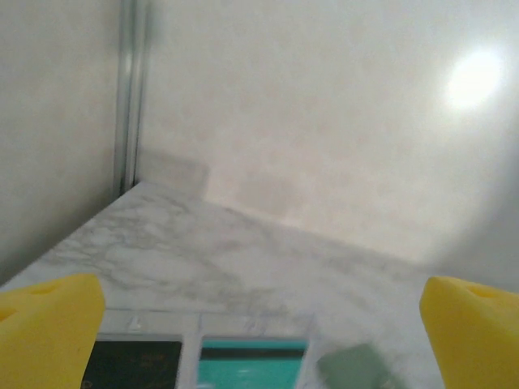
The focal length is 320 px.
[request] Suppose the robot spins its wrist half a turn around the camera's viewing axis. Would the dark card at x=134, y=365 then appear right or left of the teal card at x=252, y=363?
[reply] right
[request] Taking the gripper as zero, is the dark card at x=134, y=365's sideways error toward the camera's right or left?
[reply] left
